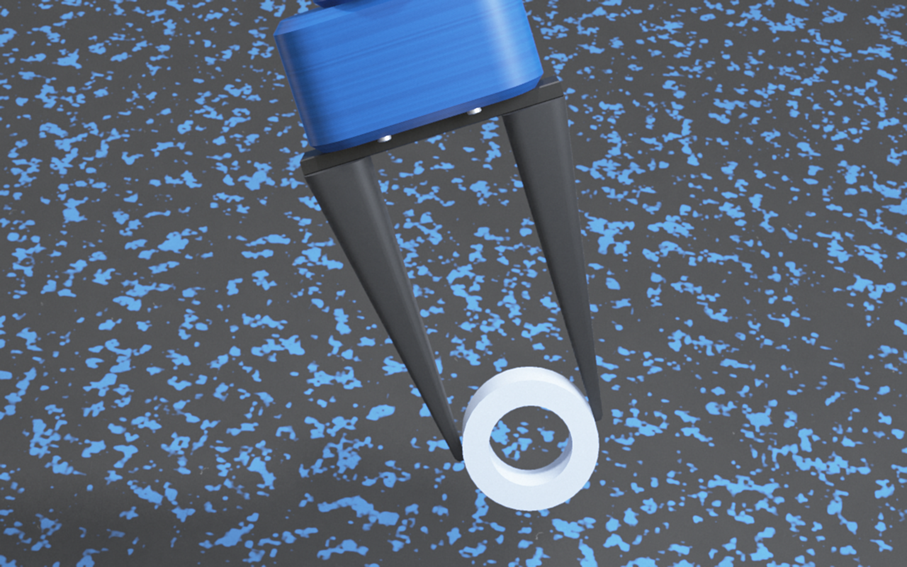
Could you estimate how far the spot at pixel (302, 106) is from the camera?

25.7 in

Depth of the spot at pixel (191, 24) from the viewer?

53.0 in

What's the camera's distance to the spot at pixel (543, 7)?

54.9 in

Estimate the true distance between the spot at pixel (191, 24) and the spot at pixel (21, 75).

5.4 in

